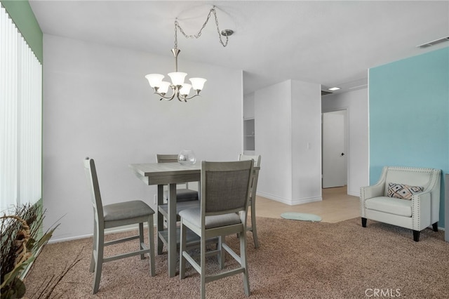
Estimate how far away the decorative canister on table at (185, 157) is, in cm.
259.0
